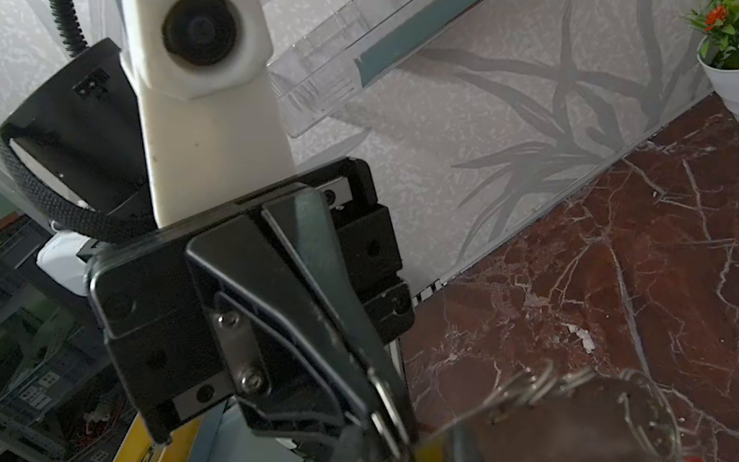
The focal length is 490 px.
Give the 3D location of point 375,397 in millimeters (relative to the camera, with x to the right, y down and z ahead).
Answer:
(2, 32, 108)

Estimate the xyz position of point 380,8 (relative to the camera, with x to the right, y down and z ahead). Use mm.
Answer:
(15, -285, 635)

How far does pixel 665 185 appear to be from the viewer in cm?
62.0

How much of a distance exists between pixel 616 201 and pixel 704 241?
5.42 inches

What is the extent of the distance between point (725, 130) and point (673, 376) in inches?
13.45

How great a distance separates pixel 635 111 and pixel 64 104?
80.9 centimetres

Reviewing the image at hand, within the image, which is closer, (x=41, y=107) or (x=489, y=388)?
(x=41, y=107)

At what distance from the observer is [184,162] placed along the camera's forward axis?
0.524ft

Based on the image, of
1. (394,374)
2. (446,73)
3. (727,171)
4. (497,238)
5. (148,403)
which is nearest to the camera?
(394,374)

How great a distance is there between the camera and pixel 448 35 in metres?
0.69

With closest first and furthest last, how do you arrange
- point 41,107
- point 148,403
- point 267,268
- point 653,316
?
1. point 267,268
2. point 148,403
3. point 41,107
4. point 653,316

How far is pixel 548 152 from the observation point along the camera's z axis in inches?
31.17

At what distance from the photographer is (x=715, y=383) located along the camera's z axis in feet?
1.48

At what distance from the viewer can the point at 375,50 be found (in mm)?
611

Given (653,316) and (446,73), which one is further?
(446,73)

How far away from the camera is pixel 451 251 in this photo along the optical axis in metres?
0.88

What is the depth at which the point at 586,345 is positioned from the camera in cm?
56.1

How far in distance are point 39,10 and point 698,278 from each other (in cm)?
85.9

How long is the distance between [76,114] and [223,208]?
0.283ft

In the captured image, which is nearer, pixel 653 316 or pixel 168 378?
pixel 168 378

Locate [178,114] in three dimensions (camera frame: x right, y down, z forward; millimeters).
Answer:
(-58, -34, 150)

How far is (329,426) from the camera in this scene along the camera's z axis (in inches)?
5.29

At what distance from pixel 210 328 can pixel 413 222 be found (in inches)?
27.28
